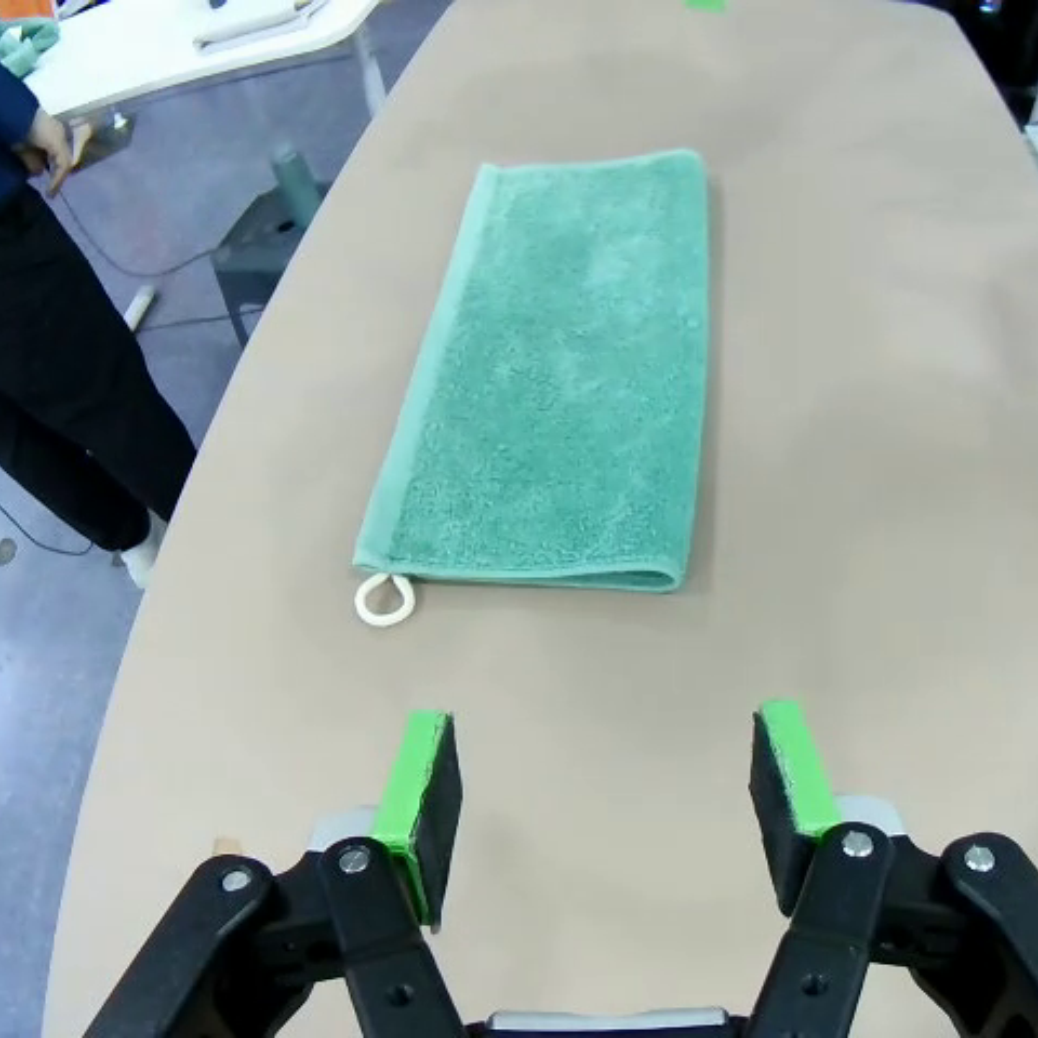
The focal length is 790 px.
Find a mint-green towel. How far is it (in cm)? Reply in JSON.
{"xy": [543, 459], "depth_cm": 42.2}
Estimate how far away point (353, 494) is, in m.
0.426
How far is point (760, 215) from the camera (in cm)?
52.1
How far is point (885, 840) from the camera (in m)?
0.098
